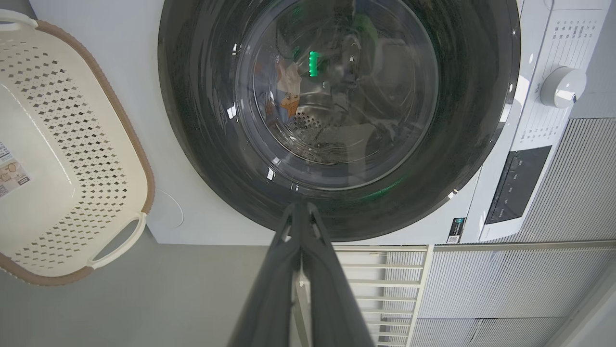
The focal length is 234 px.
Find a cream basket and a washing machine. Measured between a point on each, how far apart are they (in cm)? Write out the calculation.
Cream basket: pixel (63, 149), depth ≈ 36.6 cm
Washing machine: pixel (203, 226), depth ≈ 49.0 cm
Offset in the image plane ≈ 23.7 cm
Depth offset = 49.0 - 36.6 = 12.4 cm
Straight-line distance = √(offset in the image plane² + depth offset²) = √(23.7² + 12.4²) = 26.7 cm
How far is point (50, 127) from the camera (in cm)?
34.9
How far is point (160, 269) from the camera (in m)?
0.571
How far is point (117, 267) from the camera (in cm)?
45.8
